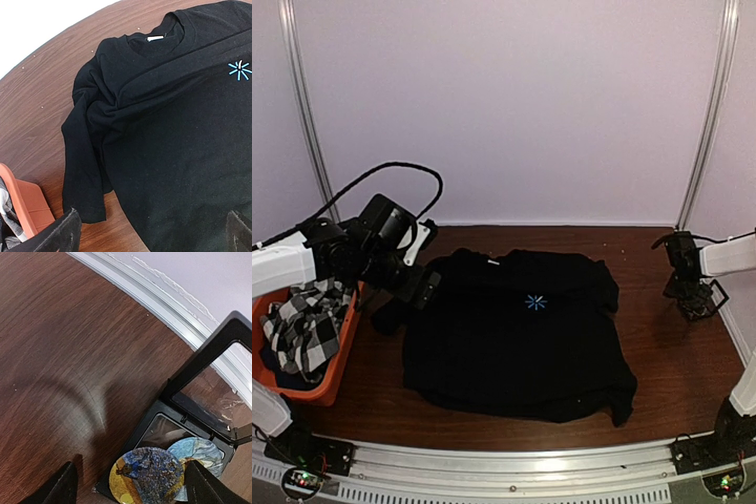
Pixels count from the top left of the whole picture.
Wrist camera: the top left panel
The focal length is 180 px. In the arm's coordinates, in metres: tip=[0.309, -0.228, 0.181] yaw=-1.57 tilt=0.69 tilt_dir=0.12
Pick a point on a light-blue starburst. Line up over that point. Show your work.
Light-blue starburst: pixel (240, 70)
Where the gripper would land: (163, 195)
Error right in the picture ≈ 0.151 m
Error up in the picture ≈ 0.215 m
Picture right, in the arm's axes = (cos(yaw), sin(yaw)) = (cos(-1.57), sin(-1.57)) = (0.001, -1.000)
Picture up, in the arm's axes = (-sin(yaw), cos(yaw)) = (1.000, 0.001)
Move = error right * picture right + error up * picture up = 0.151 * (0.001, -1.000) + 0.215 * (1.000, 0.001) = (0.215, -0.151) m
Target = tip + move = (0.309, -0.228) + (0.215, -0.151) = (0.524, -0.379) m
Distance to move = sqrt(0.215^2 + (-0.151)^2) = 0.263 m
Lined up to begin with (within 0.02 m)? 0.263 >= 0.02, so no
